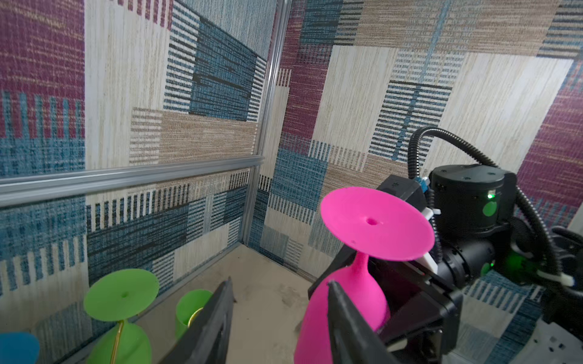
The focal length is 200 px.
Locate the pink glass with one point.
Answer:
(363, 293)

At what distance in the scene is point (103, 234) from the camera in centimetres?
45.1

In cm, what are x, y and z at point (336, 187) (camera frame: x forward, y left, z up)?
(75.2, -20.8, -4.1)

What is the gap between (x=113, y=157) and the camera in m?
0.42

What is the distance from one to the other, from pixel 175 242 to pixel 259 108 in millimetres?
533

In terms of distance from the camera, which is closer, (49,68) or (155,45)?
(49,68)

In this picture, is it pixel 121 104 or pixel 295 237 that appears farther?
pixel 295 237

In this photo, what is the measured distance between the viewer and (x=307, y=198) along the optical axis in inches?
32.14

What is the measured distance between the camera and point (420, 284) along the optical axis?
0.18 meters

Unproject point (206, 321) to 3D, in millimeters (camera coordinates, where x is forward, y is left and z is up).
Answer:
(69, 25, -46)

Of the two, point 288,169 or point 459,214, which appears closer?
point 459,214

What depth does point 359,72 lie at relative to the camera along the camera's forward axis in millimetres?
660

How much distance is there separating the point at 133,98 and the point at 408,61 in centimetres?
71.5

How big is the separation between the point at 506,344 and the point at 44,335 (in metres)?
1.15

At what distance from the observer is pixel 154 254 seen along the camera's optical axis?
582mm

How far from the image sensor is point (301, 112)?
77.4cm

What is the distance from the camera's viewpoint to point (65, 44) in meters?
0.31

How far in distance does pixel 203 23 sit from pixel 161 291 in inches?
28.36
